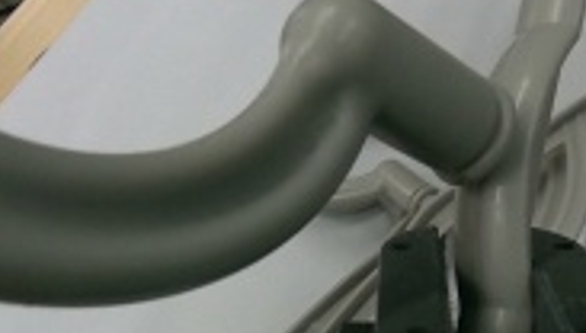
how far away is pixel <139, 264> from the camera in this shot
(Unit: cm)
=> Around 6 cm
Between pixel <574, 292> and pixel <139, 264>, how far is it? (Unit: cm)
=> Around 5 cm
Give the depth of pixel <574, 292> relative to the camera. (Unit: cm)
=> Around 8 cm
